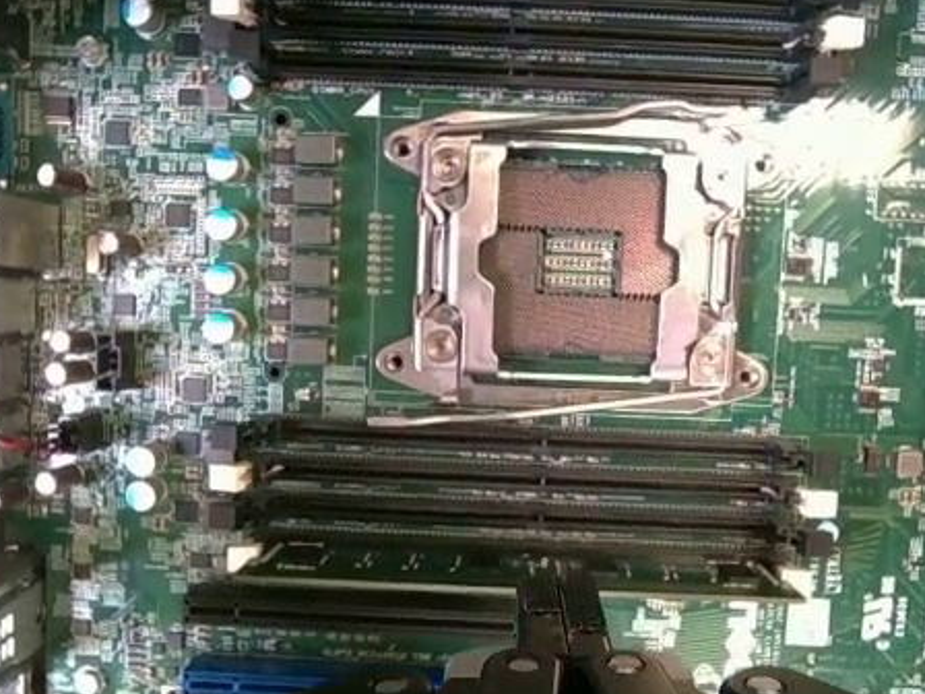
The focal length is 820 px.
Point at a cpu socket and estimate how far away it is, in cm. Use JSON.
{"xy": [579, 232], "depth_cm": 21.1}
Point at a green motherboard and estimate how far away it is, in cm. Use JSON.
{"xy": [915, 219], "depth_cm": 21.1}
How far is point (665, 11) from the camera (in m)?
0.205
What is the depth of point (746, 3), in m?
0.204
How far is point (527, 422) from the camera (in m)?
0.216
